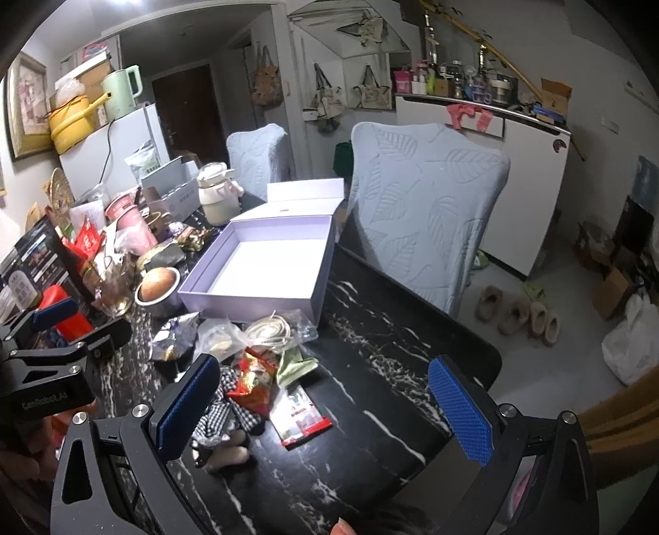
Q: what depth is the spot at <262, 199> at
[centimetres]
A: Approximately 80.2 cm.
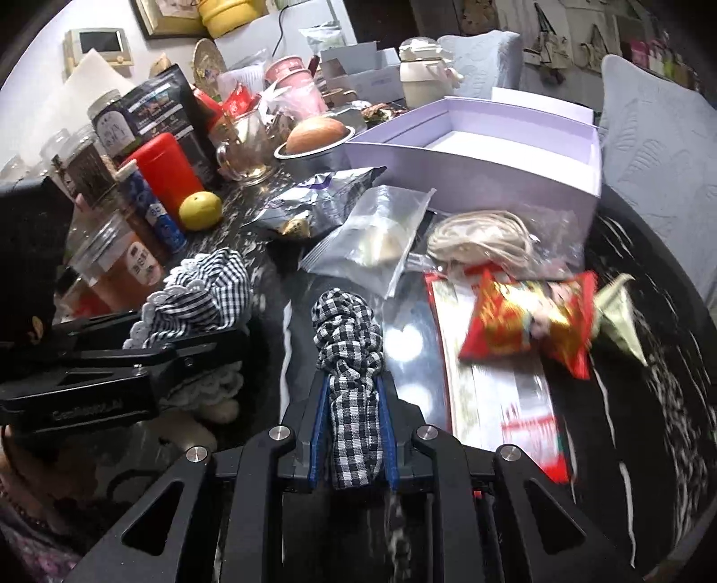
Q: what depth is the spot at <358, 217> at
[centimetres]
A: Approximately 18.9 cm.
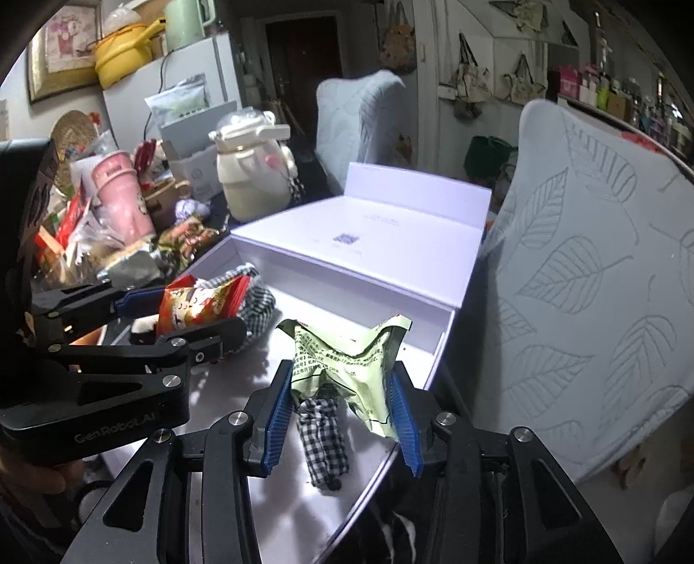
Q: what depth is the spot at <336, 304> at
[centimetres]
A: Approximately 22.8 cm.
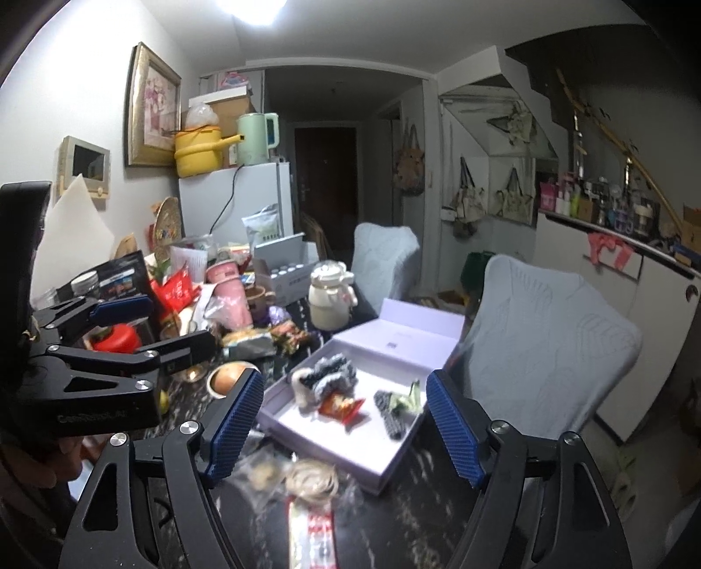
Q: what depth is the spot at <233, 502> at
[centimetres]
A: Approximately 26.4 cm.
